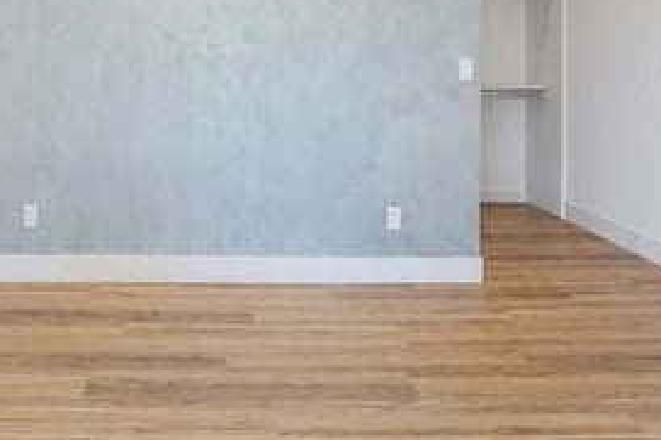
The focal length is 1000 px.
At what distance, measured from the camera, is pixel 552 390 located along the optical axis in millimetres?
3700

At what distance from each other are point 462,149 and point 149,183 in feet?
5.63

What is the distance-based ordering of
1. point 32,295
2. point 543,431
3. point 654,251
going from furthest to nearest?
point 654,251 > point 32,295 > point 543,431

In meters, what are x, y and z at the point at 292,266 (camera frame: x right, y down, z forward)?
(-0.21, 0.25, 5.50)

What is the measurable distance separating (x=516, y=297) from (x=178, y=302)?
172 centimetres

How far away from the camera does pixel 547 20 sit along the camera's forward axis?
26.9 feet

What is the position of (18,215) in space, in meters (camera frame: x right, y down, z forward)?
(-1.70, -0.02, 5.34)

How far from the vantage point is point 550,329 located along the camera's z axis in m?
4.61

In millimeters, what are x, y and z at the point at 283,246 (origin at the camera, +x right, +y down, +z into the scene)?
(-264, 145, 5496)

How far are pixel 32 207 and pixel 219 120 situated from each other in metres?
1.13

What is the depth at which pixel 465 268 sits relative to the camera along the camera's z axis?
18.4ft

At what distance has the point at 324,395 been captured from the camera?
3574 millimetres

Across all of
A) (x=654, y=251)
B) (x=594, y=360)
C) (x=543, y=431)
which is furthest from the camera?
(x=654, y=251)

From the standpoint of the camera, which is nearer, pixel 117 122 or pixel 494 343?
pixel 494 343

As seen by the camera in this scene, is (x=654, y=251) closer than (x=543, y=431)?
No

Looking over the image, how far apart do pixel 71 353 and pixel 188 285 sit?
141 centimetres

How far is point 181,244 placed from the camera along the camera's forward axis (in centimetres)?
545

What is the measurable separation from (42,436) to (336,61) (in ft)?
9.74

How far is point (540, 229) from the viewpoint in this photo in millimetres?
7455

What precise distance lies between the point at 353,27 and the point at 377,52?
0.19 meters

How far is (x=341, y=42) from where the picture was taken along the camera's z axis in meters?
5.41

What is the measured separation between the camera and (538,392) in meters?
3.66
